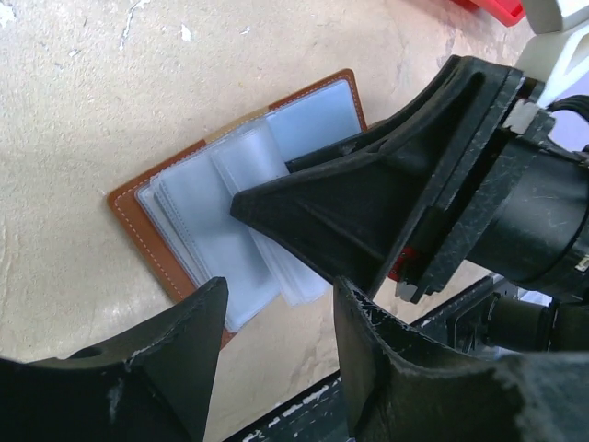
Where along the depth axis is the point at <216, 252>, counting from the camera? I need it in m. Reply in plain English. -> The camera is separated from the point at <216, 252> by 0.192 m.
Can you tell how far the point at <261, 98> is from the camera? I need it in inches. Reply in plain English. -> The depth of the point at <261, 98> is 8.3 in.
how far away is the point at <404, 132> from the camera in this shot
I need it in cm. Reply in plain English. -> The point at <404, 132> appears at a camera distance of 12.3 cm.
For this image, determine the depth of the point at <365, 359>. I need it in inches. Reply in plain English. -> The estimated depth of the point at <365, 359> from the camera is 3.2 in.
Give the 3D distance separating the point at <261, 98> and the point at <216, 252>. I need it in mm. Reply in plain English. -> The real-world distance between the point at <261, 98> and the point at <216, 252> is approximately 93 mm.
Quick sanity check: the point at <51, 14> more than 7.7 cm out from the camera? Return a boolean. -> True
